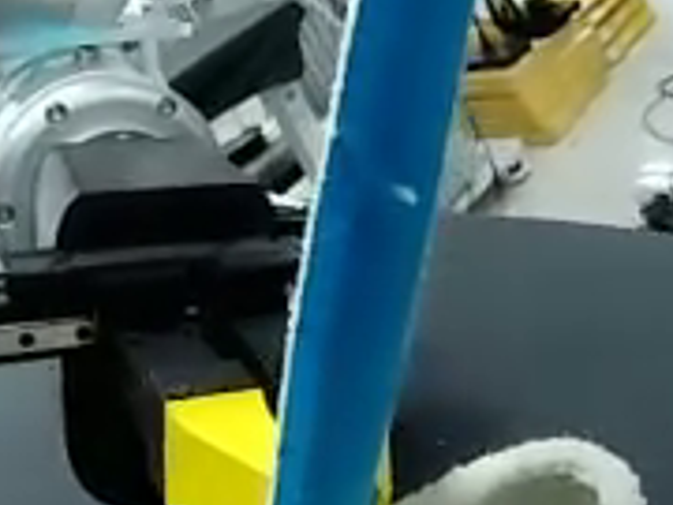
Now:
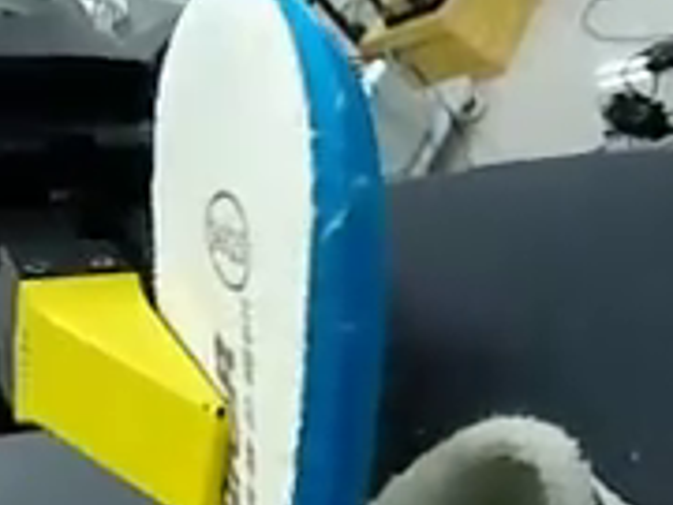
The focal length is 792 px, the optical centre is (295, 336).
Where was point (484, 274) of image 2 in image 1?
[526, 312]
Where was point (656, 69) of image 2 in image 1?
out of view
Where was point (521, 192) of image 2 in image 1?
[576, 248]
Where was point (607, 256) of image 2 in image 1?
[646, 322]
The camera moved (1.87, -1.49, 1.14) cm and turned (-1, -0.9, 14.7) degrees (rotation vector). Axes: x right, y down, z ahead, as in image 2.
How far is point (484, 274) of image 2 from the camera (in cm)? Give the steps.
In image 1: (526, 312)
Lens distortion: too large to triangulate
Depth by eye ~ 28.3 cm
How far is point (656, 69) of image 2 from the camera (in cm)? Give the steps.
In image 1: out of view, so can't triangulate
Depth by eye ~ 158.4 cm
